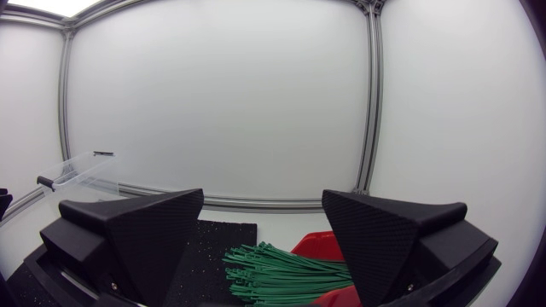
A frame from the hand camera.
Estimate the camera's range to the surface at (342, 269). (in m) 0.307 m
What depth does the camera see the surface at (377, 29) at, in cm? 49.3 cm
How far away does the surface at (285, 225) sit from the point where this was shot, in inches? 21.7 in
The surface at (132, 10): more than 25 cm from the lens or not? yes
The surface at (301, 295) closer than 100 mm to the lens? no
